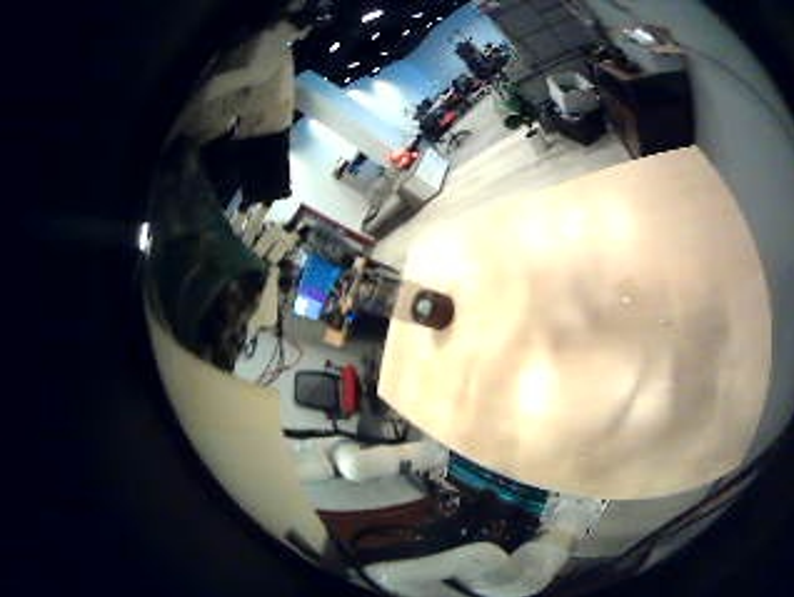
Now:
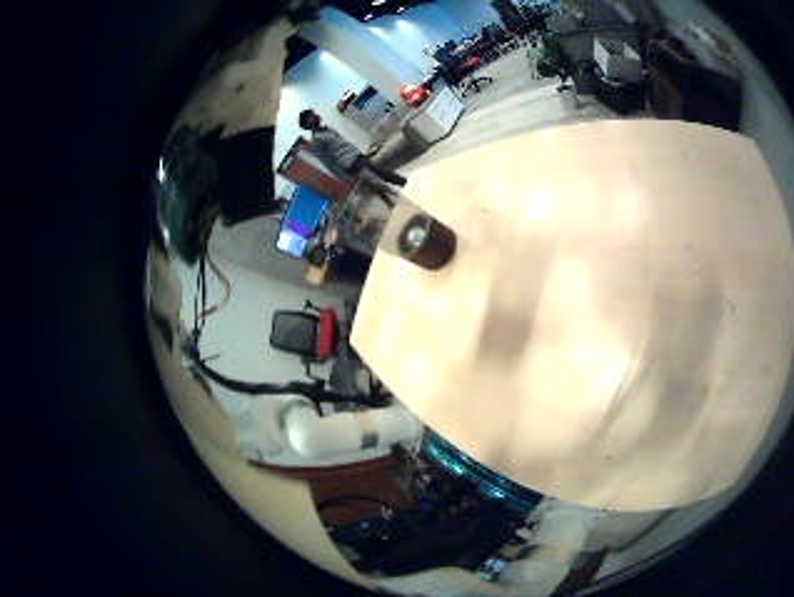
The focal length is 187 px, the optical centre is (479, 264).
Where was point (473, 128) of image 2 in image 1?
[460, 183]
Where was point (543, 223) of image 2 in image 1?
[512, 286]
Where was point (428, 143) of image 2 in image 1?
[422, 202]
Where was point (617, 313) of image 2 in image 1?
[569, 345]
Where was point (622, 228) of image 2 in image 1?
[567, 282]
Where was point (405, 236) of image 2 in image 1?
[416, 306]
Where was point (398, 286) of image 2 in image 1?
[413, 346]
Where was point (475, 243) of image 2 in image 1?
[469, 306]
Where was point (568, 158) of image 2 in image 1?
[526, 229]
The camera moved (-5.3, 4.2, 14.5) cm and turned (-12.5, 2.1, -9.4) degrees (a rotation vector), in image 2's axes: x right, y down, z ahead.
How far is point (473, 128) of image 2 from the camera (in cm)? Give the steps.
Match in image 1: (460, 183)
Lens distortion: too large to triangulate
Depth by eye: about 209.7 cm
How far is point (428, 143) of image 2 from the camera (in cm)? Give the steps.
Match in image 1: (422, 202)
Lens distortion: too large to triangulate
Depth by eye: about 254.3 cm
